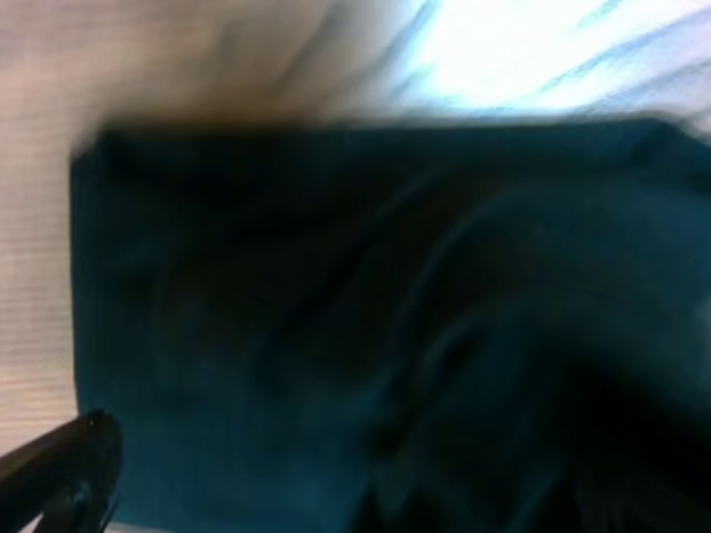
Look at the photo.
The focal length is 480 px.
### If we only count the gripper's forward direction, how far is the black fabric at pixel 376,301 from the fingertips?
I'd say 7.6 cm.

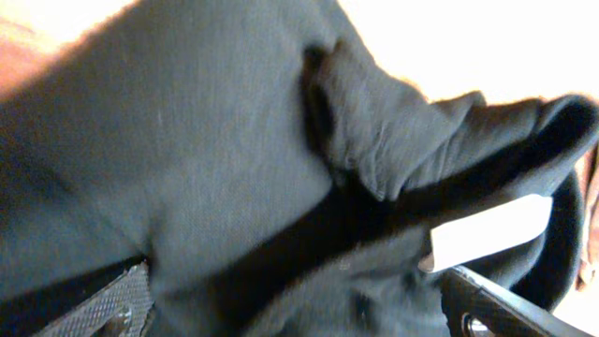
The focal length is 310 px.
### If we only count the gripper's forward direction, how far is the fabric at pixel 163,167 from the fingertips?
I'd say 2.4 cm.

